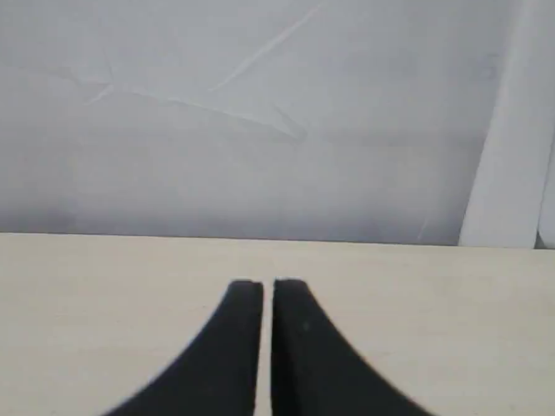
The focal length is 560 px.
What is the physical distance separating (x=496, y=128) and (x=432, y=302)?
0.26 meters

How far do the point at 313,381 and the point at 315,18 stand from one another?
2.127 ft

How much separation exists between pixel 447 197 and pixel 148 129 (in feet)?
1.33

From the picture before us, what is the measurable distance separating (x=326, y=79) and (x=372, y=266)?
23.7cm

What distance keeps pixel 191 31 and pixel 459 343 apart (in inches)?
18.11

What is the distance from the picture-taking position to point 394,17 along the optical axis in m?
0.68

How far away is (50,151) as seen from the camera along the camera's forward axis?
71.9 centimetres

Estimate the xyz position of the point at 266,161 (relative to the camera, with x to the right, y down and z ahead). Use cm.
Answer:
(-1.4, -6.1, 73.4)

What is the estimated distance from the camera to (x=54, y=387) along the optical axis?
429 mm

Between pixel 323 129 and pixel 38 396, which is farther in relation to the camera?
pixel 323 129

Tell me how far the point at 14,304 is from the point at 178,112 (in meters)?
0.30

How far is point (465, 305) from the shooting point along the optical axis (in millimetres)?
592

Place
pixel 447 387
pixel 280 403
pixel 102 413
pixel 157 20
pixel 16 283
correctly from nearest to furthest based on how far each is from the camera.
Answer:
pixel 280 403 < pixel 102 413 < pixel 447 387 < pixel 16 283 < pixel 157 20

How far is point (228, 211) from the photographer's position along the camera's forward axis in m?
0.76

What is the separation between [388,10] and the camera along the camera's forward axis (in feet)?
2.20

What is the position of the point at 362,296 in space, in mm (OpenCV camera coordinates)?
(89, 93, 595)

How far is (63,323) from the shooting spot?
1.683ft

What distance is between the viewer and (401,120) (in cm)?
71.9

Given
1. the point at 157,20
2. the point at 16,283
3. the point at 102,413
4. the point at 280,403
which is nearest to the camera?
the point at 280,403

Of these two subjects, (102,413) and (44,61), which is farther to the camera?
(44,61)

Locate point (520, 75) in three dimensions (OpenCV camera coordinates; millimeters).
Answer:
(292, -159, 682)

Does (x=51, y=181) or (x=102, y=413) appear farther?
(x=51, y=181)

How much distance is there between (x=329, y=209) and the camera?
759 mm
